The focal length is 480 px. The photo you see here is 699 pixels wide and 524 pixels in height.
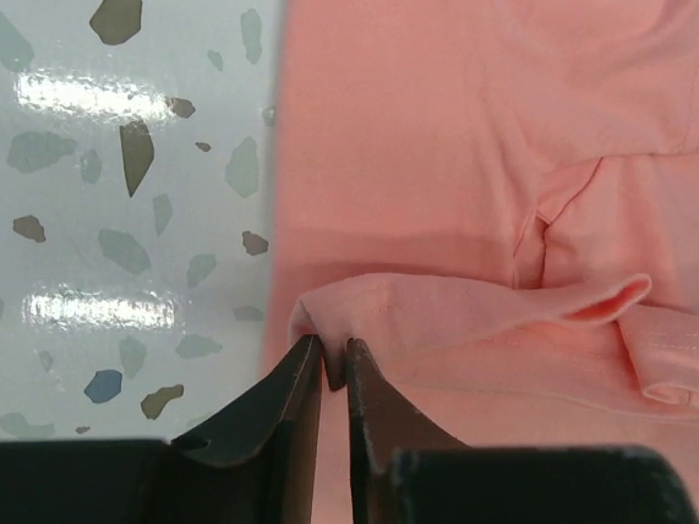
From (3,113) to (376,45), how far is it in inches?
5.11

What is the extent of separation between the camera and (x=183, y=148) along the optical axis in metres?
0.174

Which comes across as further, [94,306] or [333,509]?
[333,509]

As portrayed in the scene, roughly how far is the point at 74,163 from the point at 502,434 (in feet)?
0.664

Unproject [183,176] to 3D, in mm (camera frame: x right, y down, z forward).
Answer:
(-61, -31, 176)

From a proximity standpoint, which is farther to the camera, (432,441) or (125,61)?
(125,61)

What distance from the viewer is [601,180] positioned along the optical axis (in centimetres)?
19.8

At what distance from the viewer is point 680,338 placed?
0.195 meters

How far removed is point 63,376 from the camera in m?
0.183

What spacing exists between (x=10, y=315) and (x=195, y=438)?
0.467 ft

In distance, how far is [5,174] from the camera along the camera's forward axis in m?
0.165

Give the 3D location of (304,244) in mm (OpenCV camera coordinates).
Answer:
(-18, -7, 187)

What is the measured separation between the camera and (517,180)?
191mm

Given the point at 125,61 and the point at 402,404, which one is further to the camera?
the point at 125,61

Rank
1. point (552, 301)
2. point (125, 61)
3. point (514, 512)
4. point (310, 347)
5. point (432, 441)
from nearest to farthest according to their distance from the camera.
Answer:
point (514, 512)
point (432, 441)
point (310, 347)
point (125, 61)
point (552, 301)

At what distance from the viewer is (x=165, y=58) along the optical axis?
0.166 metres

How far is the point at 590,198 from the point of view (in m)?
0.199

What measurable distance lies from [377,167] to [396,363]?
74 millimetres

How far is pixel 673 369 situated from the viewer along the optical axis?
0.189 m

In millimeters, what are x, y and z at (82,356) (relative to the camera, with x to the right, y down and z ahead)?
(-102, 36, 183)

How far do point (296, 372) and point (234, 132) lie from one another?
103 mm

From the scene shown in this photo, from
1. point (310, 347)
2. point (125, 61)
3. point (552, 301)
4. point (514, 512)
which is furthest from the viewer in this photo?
point (552, 301)
